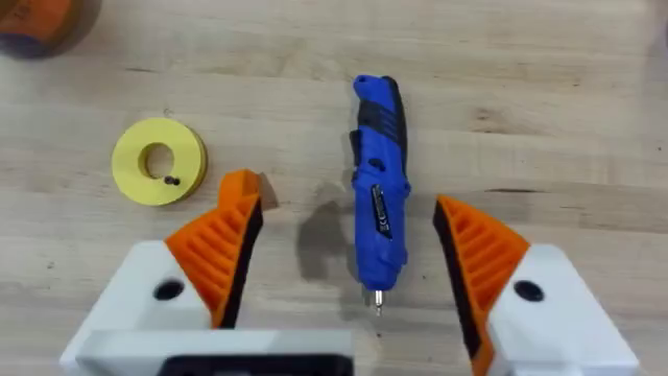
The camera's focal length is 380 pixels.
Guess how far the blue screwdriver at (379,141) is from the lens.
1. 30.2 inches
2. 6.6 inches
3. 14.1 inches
3

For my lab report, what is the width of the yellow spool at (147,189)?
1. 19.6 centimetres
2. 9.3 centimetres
2

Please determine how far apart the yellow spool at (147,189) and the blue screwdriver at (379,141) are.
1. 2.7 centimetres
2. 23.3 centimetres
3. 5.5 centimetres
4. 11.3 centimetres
2

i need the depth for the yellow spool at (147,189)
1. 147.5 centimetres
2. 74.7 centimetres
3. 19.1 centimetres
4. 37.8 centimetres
4

